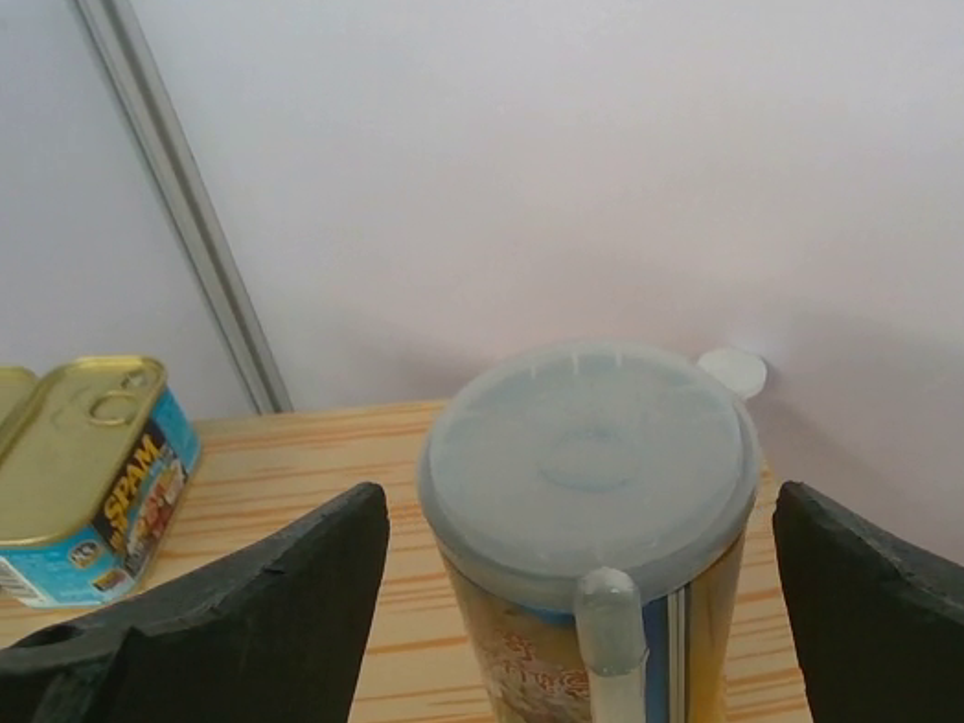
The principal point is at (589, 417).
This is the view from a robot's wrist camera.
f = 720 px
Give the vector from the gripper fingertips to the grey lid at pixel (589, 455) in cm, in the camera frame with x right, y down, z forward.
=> (0.2, -1.0, -1.7)
